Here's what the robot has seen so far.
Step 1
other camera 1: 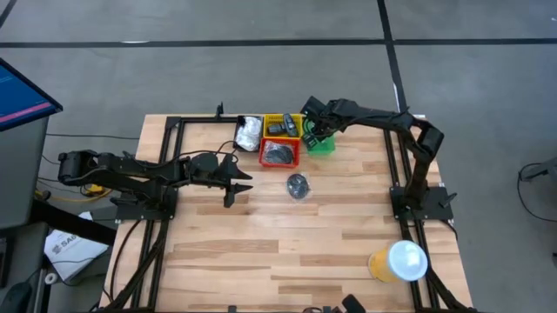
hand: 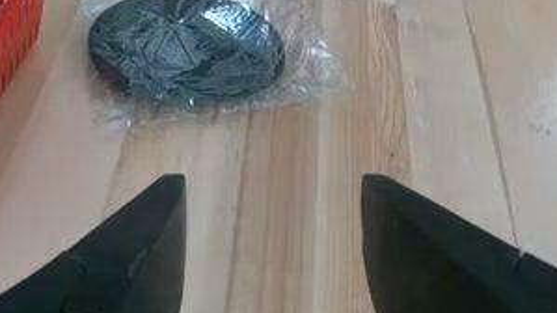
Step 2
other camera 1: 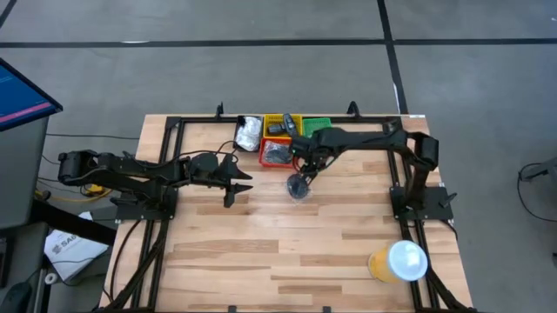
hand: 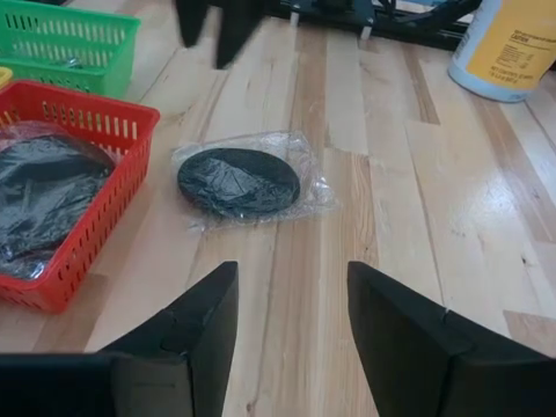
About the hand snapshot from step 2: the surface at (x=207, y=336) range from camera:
7 cm
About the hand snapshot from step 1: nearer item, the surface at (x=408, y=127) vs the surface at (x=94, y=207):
The surface at (x=94, y=207)
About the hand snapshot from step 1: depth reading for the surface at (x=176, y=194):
10 cm
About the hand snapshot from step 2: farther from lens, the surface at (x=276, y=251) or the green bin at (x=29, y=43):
The green bin at (x=29, y=43)
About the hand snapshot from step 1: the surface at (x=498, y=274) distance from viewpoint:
7 cm
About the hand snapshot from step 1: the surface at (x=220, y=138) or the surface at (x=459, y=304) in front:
The surface at (x=459, y=304)
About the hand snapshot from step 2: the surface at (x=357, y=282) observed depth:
10 cm
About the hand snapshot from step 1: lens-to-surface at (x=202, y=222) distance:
25 cm
